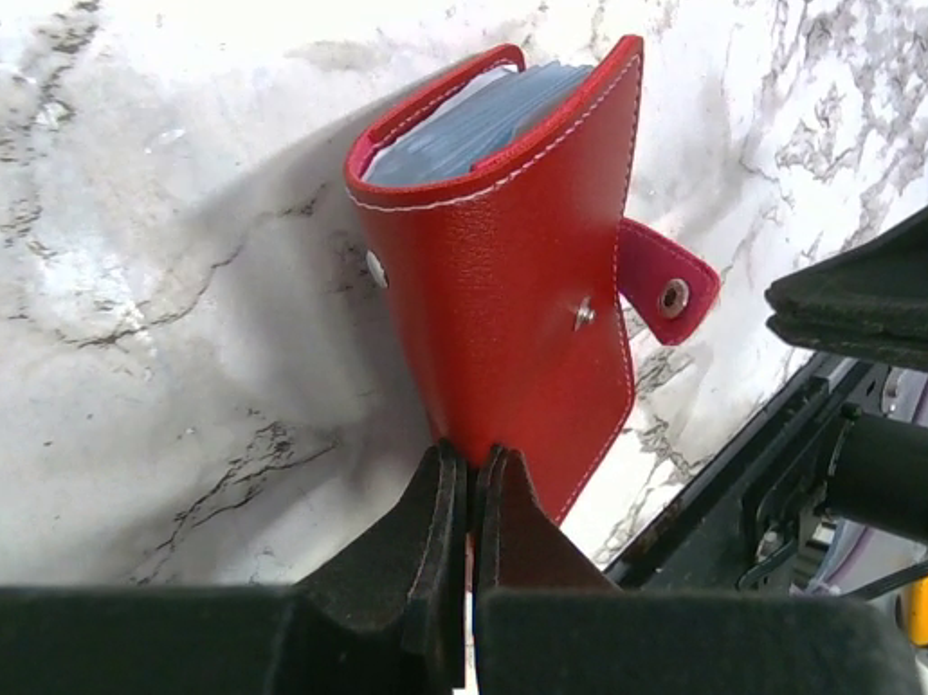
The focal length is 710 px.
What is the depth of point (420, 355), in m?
0.120
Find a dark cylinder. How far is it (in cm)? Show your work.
Pixel: (891, 474)
Edges: (875, 527), (905, 423)
Apparent size = √((905 − 875)² + (527 − 423)²) = 108 px
Actual size ≈ 5.8 cm
Depth = focal length × actual size ÷ apparent size = 710 × 5.8 ÷ 108 = 38.1 cm
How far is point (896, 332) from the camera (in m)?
0.165
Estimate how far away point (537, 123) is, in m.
0.114
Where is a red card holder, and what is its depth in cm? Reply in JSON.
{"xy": [507, 263], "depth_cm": 11.6}
